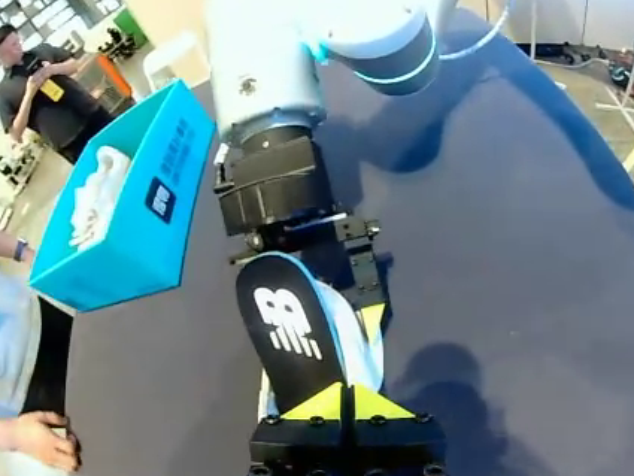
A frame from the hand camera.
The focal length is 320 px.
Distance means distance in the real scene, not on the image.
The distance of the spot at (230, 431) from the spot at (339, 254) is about 23 cm.
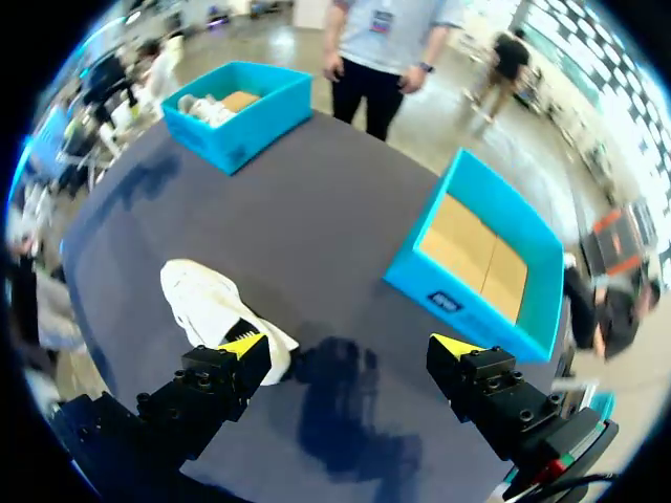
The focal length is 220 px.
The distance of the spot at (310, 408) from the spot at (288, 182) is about 45 cm.
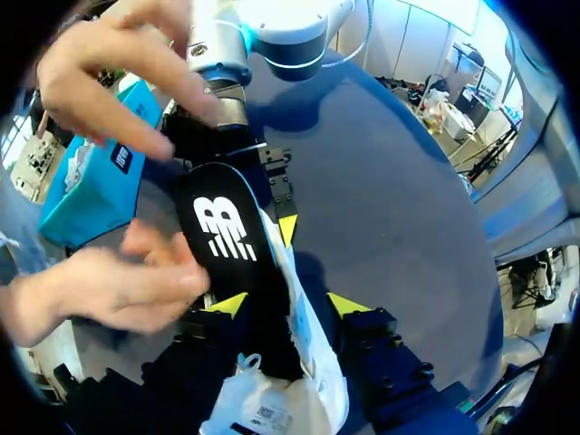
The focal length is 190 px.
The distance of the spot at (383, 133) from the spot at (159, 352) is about 54 cm.
